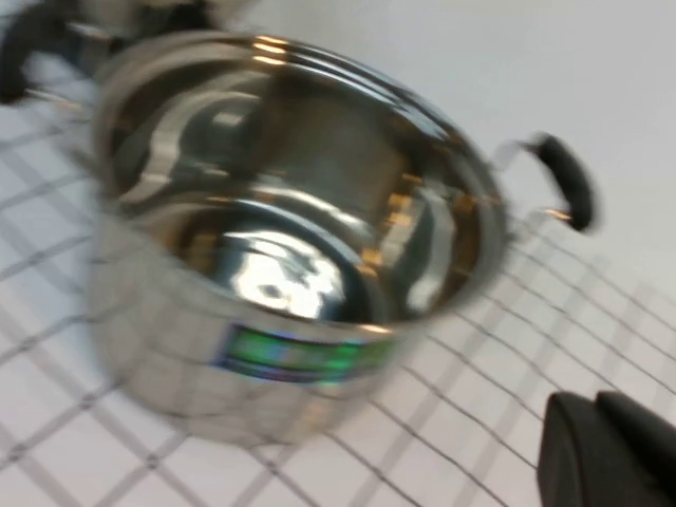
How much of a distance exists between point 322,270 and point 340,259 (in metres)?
0.02

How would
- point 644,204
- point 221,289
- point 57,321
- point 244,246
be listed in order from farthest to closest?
1. point 644,204
2. point 244,246
3. point 57,321
4. point 221,289

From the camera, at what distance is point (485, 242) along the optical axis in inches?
13.61

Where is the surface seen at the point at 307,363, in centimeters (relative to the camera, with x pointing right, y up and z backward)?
(-1.3, -4.4, -28.8)

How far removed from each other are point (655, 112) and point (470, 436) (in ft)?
0.99

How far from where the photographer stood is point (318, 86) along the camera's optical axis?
417 millimetres

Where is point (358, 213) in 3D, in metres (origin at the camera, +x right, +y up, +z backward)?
(0.016, 0.038, -0.456)

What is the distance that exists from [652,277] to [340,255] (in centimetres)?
30.9

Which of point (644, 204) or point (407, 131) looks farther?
point (644, 204)

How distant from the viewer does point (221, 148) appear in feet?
1.41

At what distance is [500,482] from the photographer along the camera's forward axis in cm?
39.3

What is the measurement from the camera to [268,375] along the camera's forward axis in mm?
294

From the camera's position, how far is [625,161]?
0.54 m

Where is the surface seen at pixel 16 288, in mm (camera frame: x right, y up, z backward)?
(-184, -12, -372)

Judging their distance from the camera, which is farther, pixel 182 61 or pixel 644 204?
pixel 644 204

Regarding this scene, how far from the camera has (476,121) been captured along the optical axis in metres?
0.60

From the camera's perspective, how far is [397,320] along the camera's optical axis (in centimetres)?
42.0

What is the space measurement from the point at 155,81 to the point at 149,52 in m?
0.02

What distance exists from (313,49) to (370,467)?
25.6cm

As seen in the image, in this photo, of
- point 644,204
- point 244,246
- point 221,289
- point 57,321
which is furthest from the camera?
point 644,204

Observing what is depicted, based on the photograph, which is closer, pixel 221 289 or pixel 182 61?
pixel 221 289

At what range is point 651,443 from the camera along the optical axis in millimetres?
95

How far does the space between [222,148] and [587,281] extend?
1.105 feet
